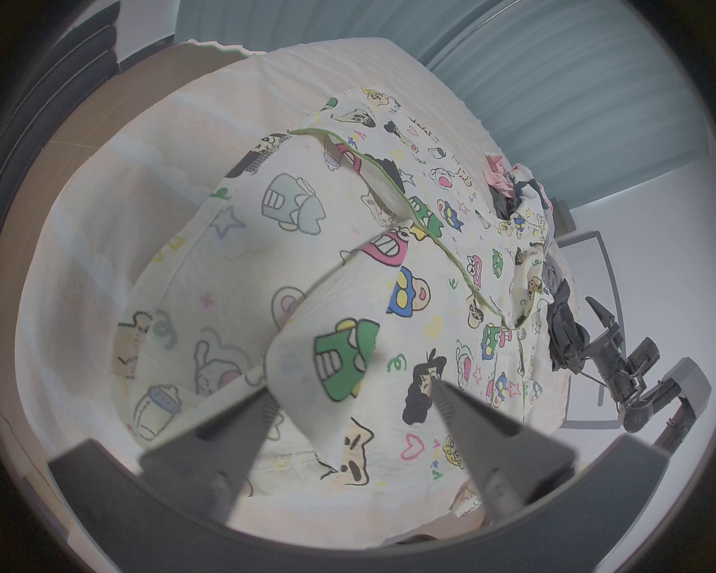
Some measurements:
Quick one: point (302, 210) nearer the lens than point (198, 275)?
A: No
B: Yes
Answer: A
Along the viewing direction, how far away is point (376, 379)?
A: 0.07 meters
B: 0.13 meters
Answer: B
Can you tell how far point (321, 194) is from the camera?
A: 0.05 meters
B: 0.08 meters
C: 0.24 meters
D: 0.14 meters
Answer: D
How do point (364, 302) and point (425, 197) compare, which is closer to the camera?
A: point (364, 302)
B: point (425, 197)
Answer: A
